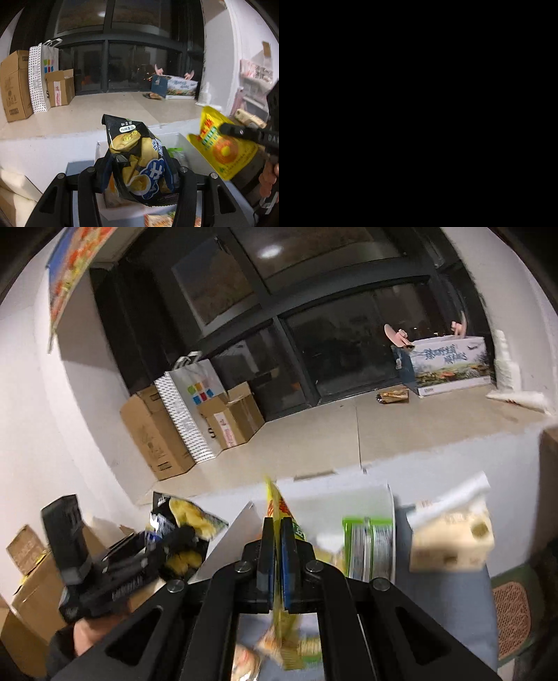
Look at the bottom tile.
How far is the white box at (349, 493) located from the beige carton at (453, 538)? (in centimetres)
19.5 centimetres
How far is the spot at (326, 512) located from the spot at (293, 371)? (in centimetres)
68.5 centimetres
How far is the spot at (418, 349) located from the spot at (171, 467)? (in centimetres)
100.6 centimetres
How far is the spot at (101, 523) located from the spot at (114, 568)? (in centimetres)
142.1 centimetres
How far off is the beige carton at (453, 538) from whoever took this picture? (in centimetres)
20.4 centimetres
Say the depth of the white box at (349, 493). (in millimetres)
351 millimetres
